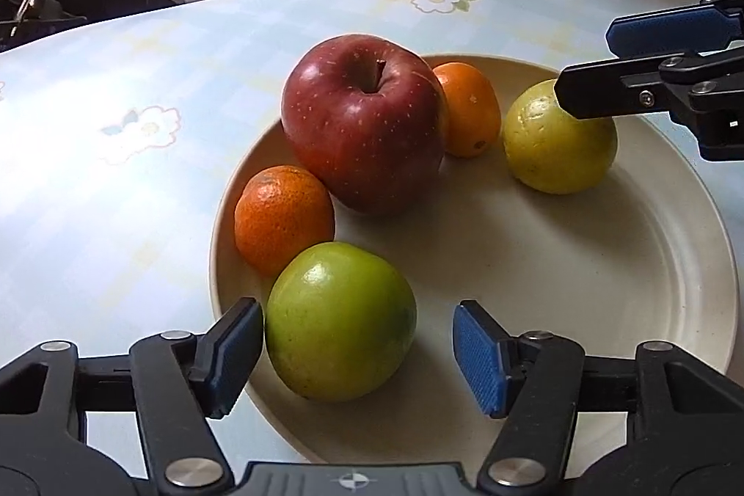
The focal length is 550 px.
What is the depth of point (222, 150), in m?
0.250
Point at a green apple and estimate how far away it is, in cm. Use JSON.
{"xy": [338, 318], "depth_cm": 14.7}
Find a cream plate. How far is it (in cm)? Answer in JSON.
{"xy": [615, 265], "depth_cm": 20.0}
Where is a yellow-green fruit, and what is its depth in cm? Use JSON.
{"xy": [558, 152], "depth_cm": 20.1}
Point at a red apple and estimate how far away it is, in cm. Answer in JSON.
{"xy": [363, 113], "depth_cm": 17.9}
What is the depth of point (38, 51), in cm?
31.5
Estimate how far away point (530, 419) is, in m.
0.073
